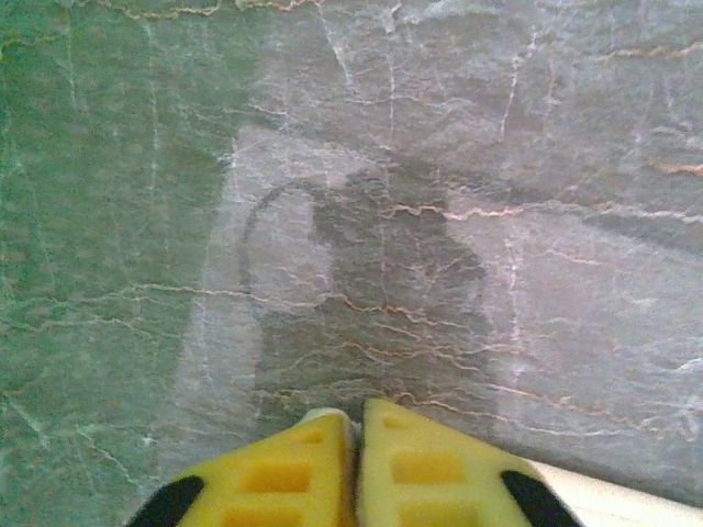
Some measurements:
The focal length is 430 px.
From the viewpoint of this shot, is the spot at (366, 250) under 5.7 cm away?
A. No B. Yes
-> A
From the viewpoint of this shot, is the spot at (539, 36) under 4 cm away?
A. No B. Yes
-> A
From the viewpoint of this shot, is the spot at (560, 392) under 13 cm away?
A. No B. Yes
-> B
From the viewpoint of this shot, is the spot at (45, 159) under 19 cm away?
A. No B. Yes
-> B
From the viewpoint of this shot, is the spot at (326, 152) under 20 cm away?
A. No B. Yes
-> B
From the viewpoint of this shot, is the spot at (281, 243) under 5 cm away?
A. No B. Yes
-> A
